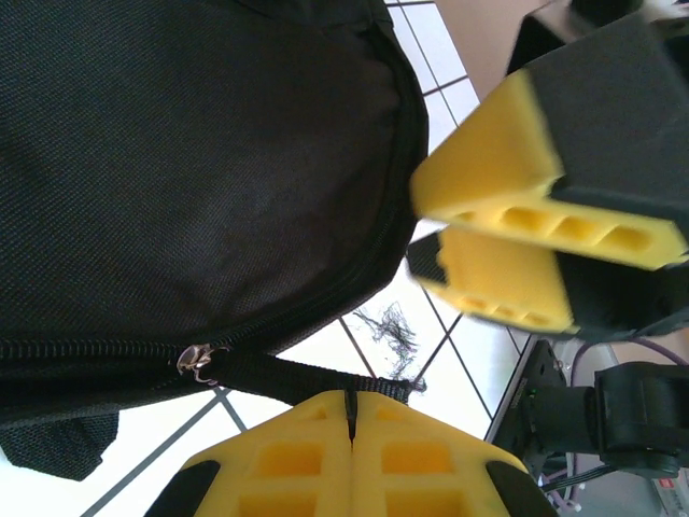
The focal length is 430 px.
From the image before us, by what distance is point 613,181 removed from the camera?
0.087 metres

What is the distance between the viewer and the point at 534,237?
109 mm

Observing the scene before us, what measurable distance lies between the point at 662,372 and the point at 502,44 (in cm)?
44.3

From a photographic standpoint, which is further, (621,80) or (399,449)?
(621,80)

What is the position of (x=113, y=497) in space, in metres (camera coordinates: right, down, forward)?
(-0.100, 0.103, 0.183)

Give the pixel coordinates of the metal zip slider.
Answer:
(196, 359)

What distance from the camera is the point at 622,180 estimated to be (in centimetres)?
8.7

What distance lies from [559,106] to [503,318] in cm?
9.2

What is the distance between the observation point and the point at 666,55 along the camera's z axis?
0.321ft

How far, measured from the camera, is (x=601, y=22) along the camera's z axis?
148 millimetres

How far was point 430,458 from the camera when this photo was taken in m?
0.072

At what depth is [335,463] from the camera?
0.211 feet

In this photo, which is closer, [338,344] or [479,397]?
[338,344]

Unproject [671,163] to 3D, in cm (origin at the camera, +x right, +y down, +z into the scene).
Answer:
(6.8, -2.0, 8.7)

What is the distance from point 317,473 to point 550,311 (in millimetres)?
116

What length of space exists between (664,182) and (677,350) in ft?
2.356

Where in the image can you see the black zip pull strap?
[303,377]

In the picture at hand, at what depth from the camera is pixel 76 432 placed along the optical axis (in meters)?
0.173
